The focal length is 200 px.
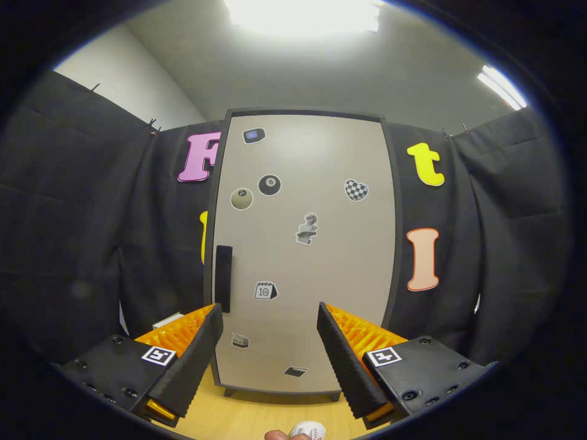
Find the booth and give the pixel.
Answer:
(82, 232)

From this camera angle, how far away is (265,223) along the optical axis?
36.7 centimetres

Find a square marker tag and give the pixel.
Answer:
(158, 355)

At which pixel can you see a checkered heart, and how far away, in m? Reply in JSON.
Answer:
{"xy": [356, 189], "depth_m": 0.371}

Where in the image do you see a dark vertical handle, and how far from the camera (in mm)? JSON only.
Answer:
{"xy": [224, 277], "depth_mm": 336}

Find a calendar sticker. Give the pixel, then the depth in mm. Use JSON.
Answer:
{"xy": [266, 290], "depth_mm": 349}

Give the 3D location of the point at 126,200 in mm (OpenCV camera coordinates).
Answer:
(-899, -134, 805)

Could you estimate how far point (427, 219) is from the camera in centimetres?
73.4

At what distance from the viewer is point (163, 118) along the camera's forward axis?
5.578 ft

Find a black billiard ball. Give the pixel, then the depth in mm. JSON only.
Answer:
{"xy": [270, 184], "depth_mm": 379}

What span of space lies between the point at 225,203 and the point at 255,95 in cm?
268.6

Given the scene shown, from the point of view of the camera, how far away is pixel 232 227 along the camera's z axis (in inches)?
14.46

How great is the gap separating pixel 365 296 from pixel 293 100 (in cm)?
281.4

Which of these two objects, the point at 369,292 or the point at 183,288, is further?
the point at 183,288

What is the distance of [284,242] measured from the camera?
14.22 inches

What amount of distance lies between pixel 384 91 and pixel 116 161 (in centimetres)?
285.5

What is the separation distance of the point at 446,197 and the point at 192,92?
3.195 meters

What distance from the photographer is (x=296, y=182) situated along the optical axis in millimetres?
378

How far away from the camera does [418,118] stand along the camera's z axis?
2069mm

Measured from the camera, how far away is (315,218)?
36.6 centimetres

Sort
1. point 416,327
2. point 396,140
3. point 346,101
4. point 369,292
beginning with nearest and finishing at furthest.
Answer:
point 369,292 → point 416,327 → point 396,140 → point 346,101

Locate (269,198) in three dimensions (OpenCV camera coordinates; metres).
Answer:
(-0.044, -0.046, 0.374)

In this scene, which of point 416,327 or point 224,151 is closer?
point 224,151
